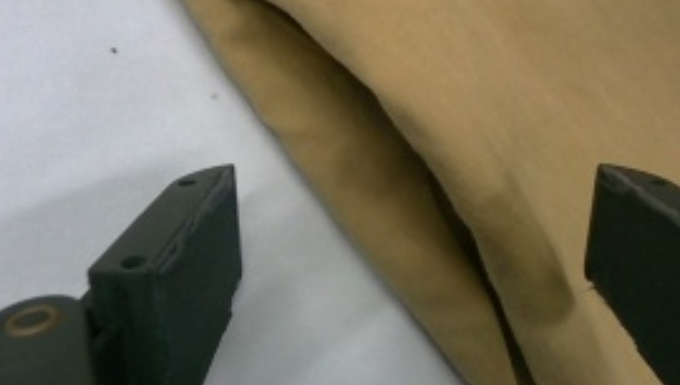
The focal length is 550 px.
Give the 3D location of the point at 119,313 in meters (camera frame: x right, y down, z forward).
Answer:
(-0.025, 0.014, 0.064)

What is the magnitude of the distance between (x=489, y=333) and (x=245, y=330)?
48mm

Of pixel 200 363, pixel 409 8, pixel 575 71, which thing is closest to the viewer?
pixel 200 363

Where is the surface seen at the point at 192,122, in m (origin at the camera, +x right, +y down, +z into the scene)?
(-0.031, -0.015, 0.117)

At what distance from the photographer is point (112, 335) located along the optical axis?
0.209 ft

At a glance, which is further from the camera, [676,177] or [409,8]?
[676,177]

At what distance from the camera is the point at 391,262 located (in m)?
0.120

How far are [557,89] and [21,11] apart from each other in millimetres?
120

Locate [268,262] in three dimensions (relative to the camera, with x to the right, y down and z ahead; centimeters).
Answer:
(-1.5, 1.4, 11.5)

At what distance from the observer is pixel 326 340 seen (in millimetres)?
115

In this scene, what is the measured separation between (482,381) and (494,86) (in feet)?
0.204

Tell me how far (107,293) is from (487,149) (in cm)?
6.2

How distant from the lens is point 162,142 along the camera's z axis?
114 millimetres

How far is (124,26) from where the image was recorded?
0.118m

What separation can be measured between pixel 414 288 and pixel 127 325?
0.069m

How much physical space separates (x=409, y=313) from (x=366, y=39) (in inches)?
2.45

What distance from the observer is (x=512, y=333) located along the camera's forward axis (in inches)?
4.11

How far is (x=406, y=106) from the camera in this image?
8.8 cm

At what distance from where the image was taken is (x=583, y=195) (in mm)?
127

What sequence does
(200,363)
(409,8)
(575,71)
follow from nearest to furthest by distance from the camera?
(200,363)
(409,8)
(575,71)

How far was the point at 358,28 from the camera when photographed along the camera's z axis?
0.091m

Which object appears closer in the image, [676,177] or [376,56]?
[376,56]
